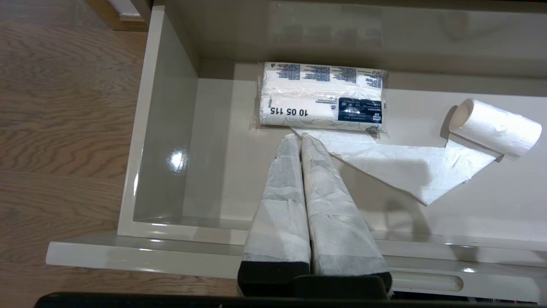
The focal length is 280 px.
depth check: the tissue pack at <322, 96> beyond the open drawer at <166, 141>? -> yes
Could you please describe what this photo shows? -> An open, pale drawer is seen from above, with a plastic-wrapped white pack and a partly unrolled white roll inside. Two gripper fingers with whitish coverings reach in from the bottom edge, near the pack and the loose end of the roll. Brown wood-look flooring is visible on the left.
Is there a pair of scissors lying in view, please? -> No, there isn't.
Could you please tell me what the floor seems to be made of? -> Wood or a wood-look material.
